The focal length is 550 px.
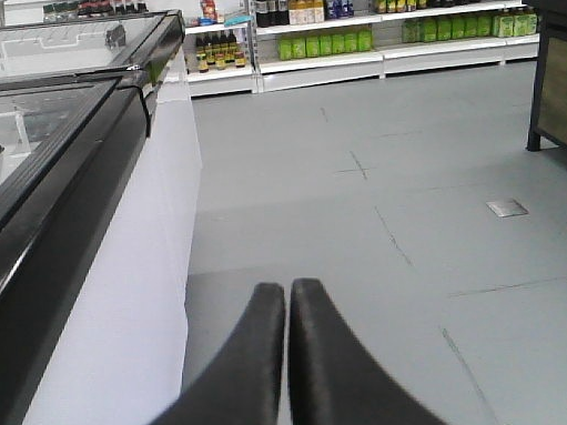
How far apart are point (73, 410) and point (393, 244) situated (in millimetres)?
1542

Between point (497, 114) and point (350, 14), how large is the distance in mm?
1416

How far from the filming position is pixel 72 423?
0.472 metres

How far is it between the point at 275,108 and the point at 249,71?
500 millimetres

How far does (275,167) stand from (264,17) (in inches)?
64.65

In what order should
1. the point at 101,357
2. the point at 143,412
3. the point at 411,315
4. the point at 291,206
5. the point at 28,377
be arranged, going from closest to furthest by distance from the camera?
the point at 28,377, the point at 101,357, the point at 143,412, the point at 411,315, the point at 291,206

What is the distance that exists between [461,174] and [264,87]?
1.903 meters

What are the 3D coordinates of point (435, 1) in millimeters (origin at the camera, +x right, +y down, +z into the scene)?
(1096, -1521, 3865)

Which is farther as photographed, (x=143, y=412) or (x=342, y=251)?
(x=342, y=251)

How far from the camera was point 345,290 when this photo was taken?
1.704 m

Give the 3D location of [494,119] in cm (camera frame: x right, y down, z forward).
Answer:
(114.4, -50.7, 294.5)

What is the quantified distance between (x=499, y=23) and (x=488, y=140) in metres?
1.665

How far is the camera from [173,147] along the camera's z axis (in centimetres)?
124.3

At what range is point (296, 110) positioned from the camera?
11.182ft

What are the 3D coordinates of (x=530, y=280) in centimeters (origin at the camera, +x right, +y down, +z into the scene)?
(74.8, 20.4, 167.2)

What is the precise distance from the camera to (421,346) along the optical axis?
4.787 ft

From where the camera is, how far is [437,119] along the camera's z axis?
3.025 metres

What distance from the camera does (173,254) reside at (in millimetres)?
1126

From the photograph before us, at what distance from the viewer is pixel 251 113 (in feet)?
11.309

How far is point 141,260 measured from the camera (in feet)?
2.574

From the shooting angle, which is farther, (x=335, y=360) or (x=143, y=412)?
(x=143, y=412)

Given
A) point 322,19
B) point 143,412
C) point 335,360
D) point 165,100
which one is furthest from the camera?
point 322,19

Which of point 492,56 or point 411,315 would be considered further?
point 492,56
